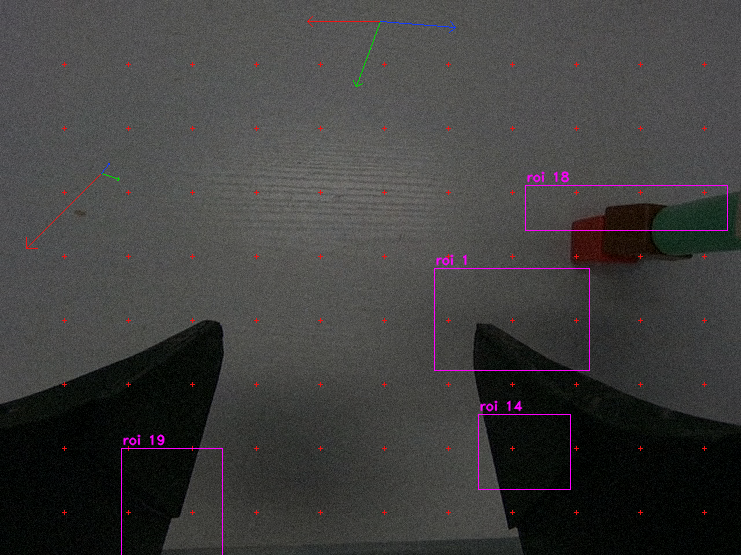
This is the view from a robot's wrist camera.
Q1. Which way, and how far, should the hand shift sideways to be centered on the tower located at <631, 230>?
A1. Right by 167mm.

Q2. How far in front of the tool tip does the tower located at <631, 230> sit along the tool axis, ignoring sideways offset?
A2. 115mm.

